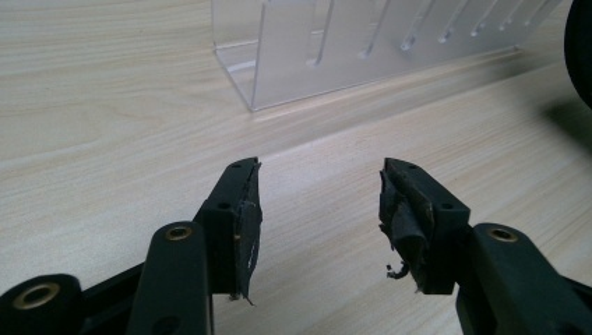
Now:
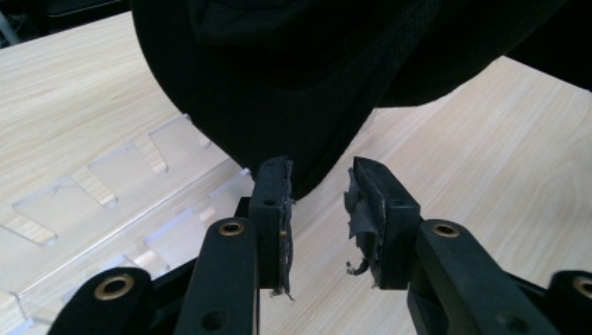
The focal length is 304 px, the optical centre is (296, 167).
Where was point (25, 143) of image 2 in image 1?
out of view
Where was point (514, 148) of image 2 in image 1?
out of view
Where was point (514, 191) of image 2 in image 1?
out of view
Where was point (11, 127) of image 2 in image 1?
out of view
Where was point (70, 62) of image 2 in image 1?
out of view
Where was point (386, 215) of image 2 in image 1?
on the gripper
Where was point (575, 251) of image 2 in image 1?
out of view
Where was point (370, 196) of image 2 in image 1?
on the gripper
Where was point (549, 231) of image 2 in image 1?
out of view
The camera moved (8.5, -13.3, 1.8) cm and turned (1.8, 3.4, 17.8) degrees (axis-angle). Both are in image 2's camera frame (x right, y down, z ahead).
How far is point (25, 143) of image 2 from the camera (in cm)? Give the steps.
Match in image 1: out of view, so can't triangulate
Depth by eye ≈ 27.3 cm
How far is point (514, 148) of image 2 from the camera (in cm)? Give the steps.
Match in image 1: out of view, so can't triangulate
Depth by eye ≈ 30.1 cm
